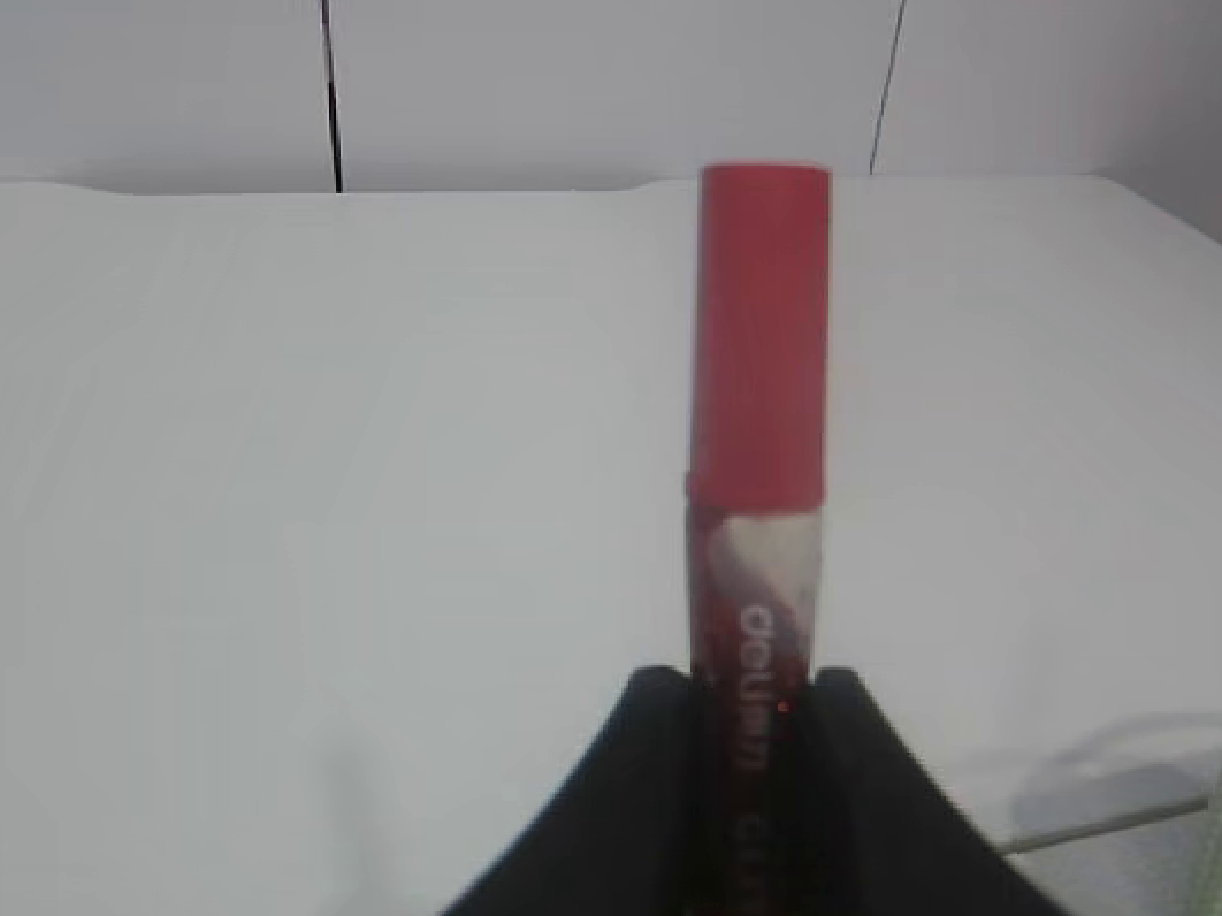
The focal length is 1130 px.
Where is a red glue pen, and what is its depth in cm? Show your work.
Position in the image: (755, 482)
Endpoints: (690, 601), (812, 604)
Size in pixels = √((812 - 690)² + (604 - 601)²) = 122 px
Real size ≈ 1.2 cm
Distance = focal length · real size / size in pixels = 1130 · 1.2 / 122 = 11.1 cm
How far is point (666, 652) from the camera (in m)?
0.435
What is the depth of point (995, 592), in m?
0.490
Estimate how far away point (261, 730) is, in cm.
38.1
